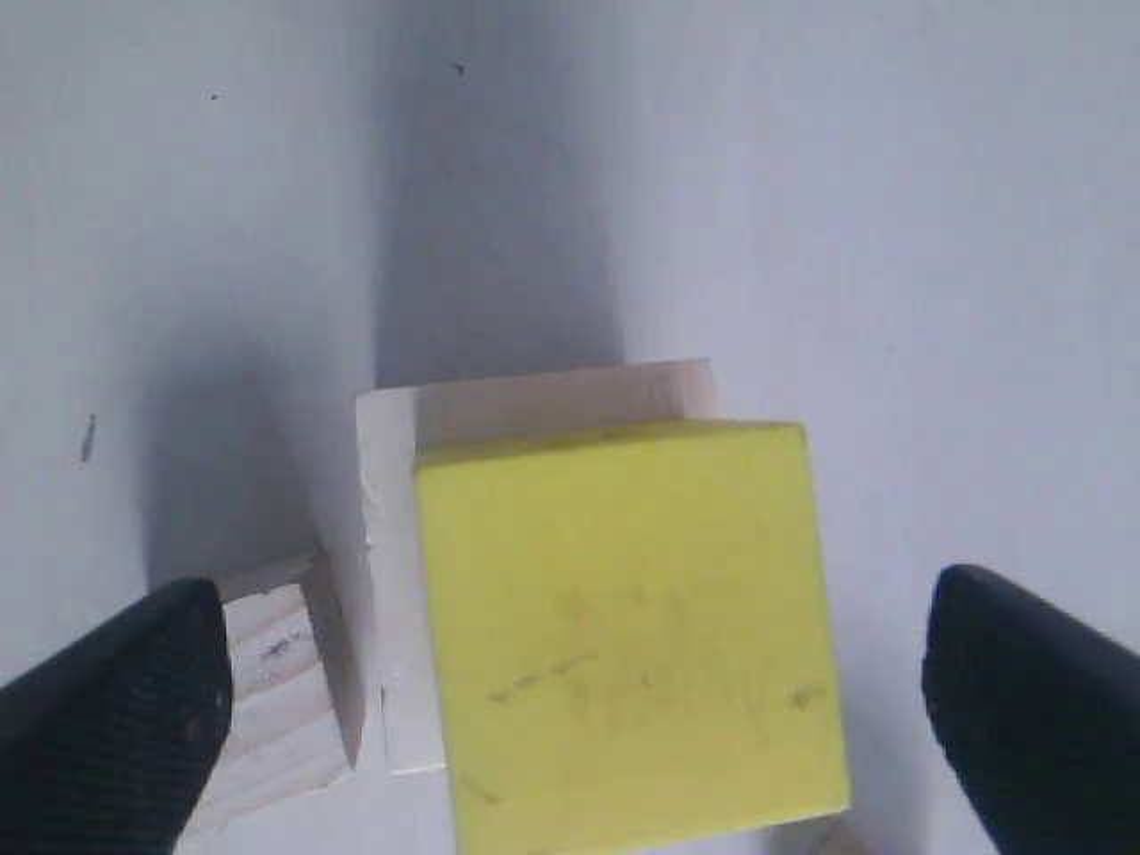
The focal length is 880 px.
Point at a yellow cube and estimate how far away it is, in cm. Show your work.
Position in the image: (638, 686)
Edge pixels: (437, 661), (826, 615)
Span in pixels = sqrt((826 - 437)**2 + (661 - 615)**2) = 392 px
Physical span ~ 5.8 cm
Depth = focal length * physical span / span in pixels = 880 * 5.8 / 392 = 13.0 cm
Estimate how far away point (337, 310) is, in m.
0.26
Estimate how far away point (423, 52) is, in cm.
26.4
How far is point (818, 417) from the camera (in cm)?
28.3
